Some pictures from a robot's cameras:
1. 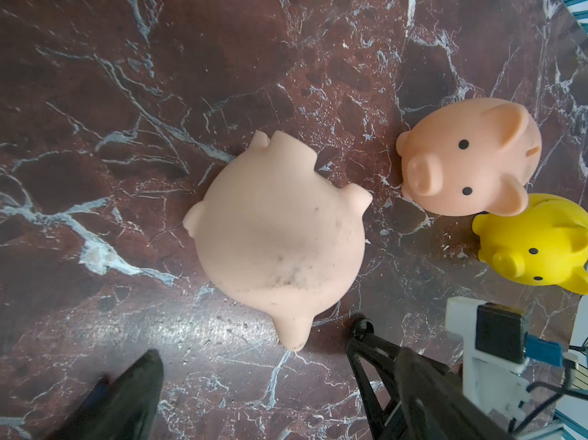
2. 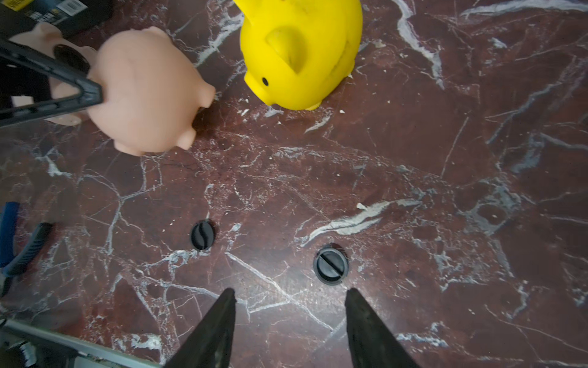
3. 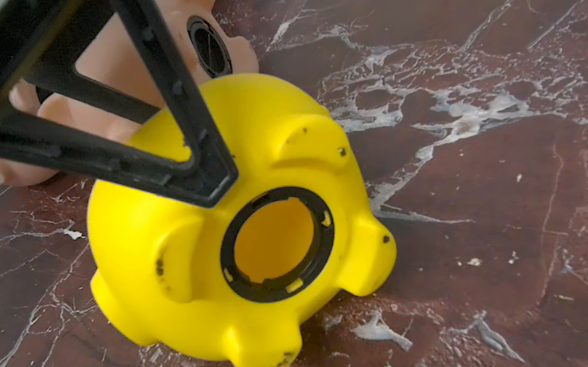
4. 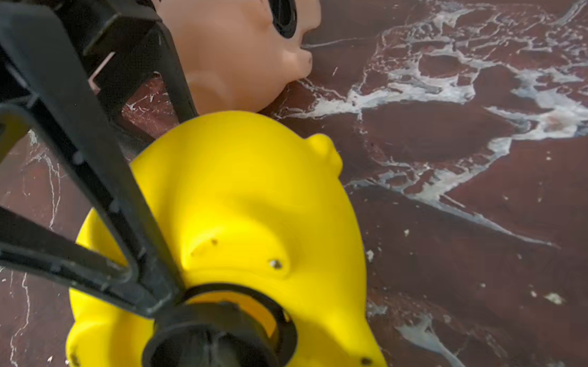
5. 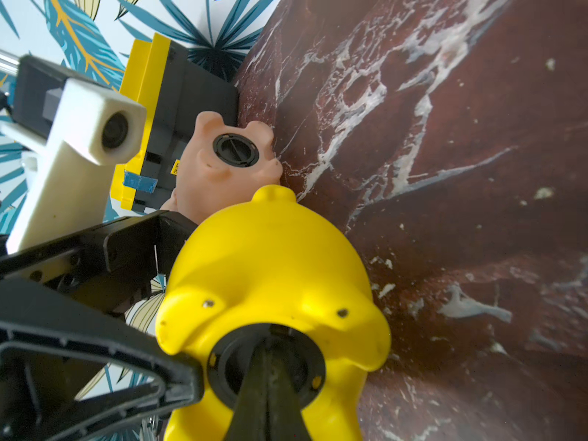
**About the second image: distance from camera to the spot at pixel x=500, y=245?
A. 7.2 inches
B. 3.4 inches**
A. 7.2 inches

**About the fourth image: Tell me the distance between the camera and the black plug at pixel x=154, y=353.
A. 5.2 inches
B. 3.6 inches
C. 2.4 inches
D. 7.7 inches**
B. 3.6 inches

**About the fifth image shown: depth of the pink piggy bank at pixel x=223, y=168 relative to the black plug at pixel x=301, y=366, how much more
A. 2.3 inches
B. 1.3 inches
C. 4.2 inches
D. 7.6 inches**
C. 4.2 inches

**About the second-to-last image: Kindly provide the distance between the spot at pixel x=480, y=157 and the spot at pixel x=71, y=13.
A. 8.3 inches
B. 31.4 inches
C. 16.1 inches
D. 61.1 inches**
A. 8.3 inches

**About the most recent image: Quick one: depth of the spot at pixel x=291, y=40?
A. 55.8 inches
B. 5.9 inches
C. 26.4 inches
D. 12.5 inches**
D. 12.5 inches

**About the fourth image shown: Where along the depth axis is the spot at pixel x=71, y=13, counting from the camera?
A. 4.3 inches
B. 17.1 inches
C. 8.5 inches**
A. 4.3 inches

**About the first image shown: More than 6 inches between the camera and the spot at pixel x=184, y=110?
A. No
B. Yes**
B. Yes

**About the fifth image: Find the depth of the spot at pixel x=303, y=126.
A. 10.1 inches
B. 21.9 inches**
A. 10.1 inches

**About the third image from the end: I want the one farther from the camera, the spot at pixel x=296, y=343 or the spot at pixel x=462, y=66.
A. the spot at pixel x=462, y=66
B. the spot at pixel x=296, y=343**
A. the spot at pixel x=462, y=66

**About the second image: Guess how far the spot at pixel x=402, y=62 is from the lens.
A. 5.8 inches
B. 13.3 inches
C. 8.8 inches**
C. 8.8 inches

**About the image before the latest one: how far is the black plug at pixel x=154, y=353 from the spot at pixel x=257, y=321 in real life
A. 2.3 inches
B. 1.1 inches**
B. 1.1 inches

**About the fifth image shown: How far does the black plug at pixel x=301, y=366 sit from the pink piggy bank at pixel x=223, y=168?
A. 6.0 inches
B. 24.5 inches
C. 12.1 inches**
A. 6.0 inches

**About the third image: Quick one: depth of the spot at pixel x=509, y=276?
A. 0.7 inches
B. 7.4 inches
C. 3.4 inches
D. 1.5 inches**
B. 7.4 inches

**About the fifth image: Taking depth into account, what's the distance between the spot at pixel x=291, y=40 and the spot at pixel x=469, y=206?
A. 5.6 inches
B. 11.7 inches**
B. 11.7 inches

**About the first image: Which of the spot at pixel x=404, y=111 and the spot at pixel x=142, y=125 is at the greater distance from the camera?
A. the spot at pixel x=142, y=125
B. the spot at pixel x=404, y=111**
B. the spot at pixel x=404, y=111

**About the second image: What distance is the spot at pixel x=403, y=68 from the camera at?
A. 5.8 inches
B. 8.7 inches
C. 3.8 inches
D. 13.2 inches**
B. 8.7 inches

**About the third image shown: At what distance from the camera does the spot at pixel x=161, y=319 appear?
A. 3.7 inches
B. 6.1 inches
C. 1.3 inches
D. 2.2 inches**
B. 6.1 inches

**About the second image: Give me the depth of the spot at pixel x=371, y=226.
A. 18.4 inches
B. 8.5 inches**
B. 8.5 inches

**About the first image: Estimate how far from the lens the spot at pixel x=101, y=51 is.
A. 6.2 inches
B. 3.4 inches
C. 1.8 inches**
A. 6.2 inches

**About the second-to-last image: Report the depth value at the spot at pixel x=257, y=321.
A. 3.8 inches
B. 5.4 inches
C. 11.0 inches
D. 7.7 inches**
A. 3.8 inches

